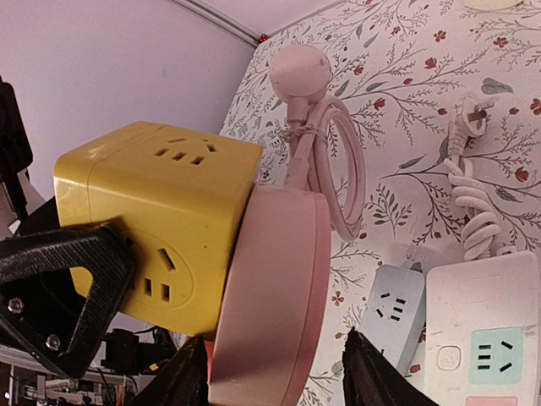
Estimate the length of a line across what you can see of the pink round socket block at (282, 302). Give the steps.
Actual size ≈ 2.8 cm
Edges: (225, 291), (324, 310)
Size in the image = sqrt((324 - 225)^2 + (310 - 291)^2) = 101 px
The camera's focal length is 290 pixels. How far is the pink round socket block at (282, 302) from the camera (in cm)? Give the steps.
Distance = focal length * actual size / size in the image = 290 * 2.8 / 101 = 8.0 cm
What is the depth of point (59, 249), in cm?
7.0
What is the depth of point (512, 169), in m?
0.162
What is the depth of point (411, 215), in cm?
22.7
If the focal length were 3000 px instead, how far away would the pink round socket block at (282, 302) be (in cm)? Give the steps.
Distance = focal length * actual size / size in the image = 3000 * 2.8 / 101 = 83.2 cm
